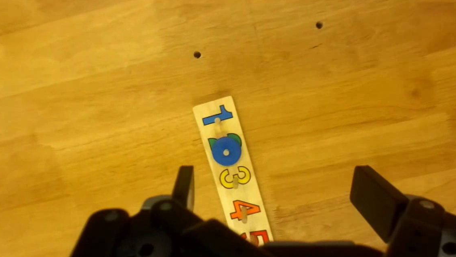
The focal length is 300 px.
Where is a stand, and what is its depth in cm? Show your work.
Position in the image: (238, 194)
Endpoints: (214, 179), (253, 167)
Size in pixels = √((253 − 214)² + (179 − 167)²) = 41 px
Physical size ≈ 5.5 cm
Distance = focal length × physical size ÷ size in pixels = 300 × 5.5 ÷ 41 = 40.2 cm
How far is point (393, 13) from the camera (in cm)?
36.1
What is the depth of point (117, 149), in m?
0.40
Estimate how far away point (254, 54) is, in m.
0.38
